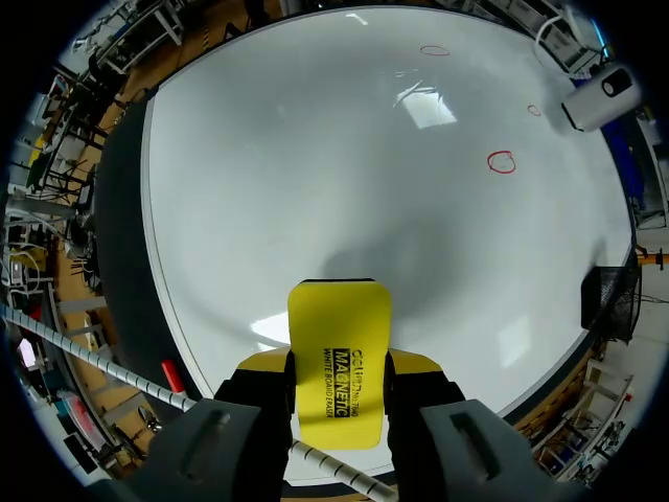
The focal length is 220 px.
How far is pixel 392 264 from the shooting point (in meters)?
0.158

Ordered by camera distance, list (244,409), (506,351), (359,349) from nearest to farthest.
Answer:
1. (244,409)
2. (359,349)
3. (506,351)

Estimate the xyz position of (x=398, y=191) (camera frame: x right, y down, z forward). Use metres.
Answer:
(0.045, -0.049, 0.159)

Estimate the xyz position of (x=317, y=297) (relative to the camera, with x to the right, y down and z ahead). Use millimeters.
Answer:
(-10, 18, 92)

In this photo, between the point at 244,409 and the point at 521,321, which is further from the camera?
the point at 521,321

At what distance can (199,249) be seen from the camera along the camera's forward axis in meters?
0.162

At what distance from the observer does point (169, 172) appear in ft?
0.544

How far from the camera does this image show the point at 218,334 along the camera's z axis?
0.525 ft

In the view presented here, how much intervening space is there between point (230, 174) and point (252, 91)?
9.8cm

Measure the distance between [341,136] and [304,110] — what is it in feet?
0.149

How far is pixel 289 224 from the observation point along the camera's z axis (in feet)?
0.526

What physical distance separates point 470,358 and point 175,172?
33.3 cm

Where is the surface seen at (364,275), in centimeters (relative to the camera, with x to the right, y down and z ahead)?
(1.7, 1.4, 15.8)

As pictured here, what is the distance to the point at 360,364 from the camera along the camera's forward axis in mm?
90

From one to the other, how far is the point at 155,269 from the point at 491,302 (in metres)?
0.318

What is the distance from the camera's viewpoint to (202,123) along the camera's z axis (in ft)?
0.547

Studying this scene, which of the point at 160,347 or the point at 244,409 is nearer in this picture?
the point at 244,409

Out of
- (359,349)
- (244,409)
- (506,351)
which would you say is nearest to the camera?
(244,409)

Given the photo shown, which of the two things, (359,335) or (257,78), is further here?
(257,78)

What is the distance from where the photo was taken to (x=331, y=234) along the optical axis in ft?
0.523

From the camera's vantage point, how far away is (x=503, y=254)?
0.155m

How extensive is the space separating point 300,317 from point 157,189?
21.4cm

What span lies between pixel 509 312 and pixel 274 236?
0.707ft
